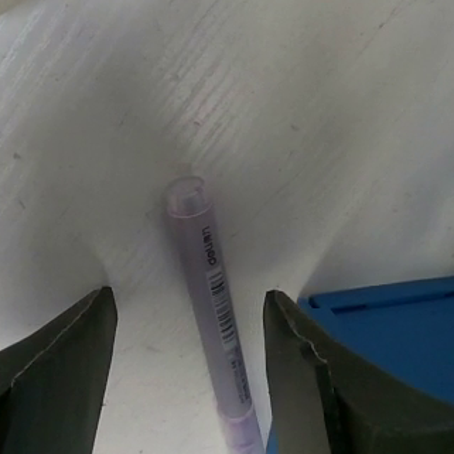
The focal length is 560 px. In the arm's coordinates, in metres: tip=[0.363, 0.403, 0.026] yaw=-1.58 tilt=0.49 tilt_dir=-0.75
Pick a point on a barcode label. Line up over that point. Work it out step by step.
Barcode label: pixel (221, 303)
Where the gripper would land: (183, 291)
Error right in the picture ~ 0.010 m
Error up in the picture ~ -0.005 m
Picture right, in the arm's axes = (cos(yaw), sin(yaw)) = (cos(-1.58), sin(-1.58)) = (-0.009, -1.000)
Picture up, in the arm's axes = (-sin(yaw), cos(yaw)) = (1.000, -0.009)
Move = error right * picture right + error up * picture up = 0.010 * (-0.009, -1.000) + (-0.005) * (1.000, -0.009) = (-0.005, -0.010) m
New position = tip + move = (0.363, 0.403) + (-0.005, -0.010) = (0.358, 0.393) m
Distance to move = sqrt((-0.005)**2 + (-0.010)**2) = 0.011 m
Lined up before the move (within 0.02 m)? 0.011 < 0.02, so yes
